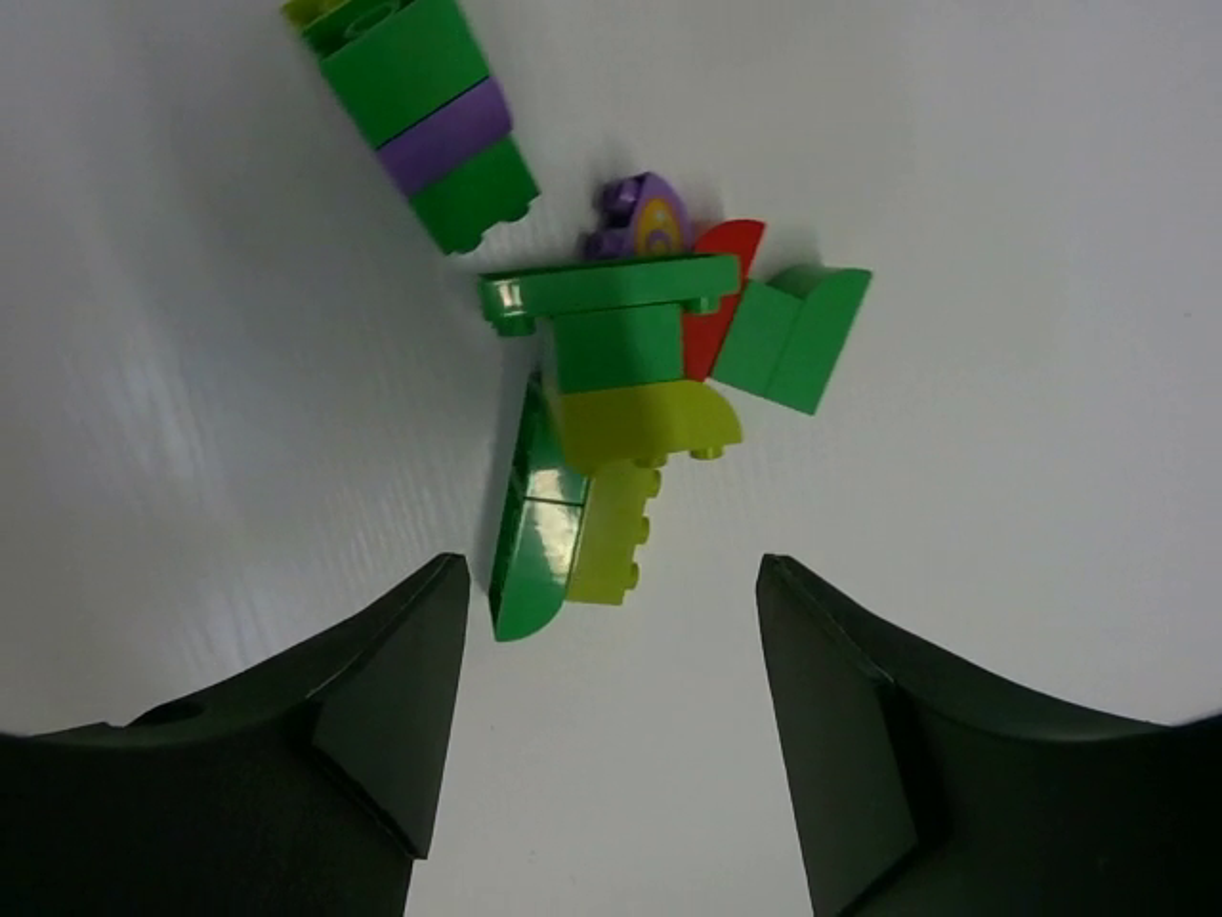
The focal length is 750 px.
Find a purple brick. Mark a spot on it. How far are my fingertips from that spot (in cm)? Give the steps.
Where the fingertips would meet: at (610, 577), depth ≈ 14.9 cm
Purple brick: at (468, 123), depth ≈ 16.9 cm
Forward = object depth − fingertip depth = 16.9 − 14.9 = 2.0 cm
Right of the fingertips ≈ -3.3 cm
Down from the fingertips ≈ -10.0 cm
Straight-line distance = √(forward² + right² + down²) = √(2.0² + (-3.3)² + (-10.0)²) = 10.7 cm
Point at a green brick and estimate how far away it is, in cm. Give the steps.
Position in the image: (613, 348)
Edge pixels: (552, 355), (681, 341)
Apparent span = √((681 − 552)² + (355 − 341)²) = 130 px
Actual span ≈ 3.2 cm
Distance = focal length × actual span ÷ apparent span = 750 × 3.2 ÷ 130 = 18.5 cm
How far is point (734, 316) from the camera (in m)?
0.221
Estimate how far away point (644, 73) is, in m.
0.225
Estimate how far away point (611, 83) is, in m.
0.224
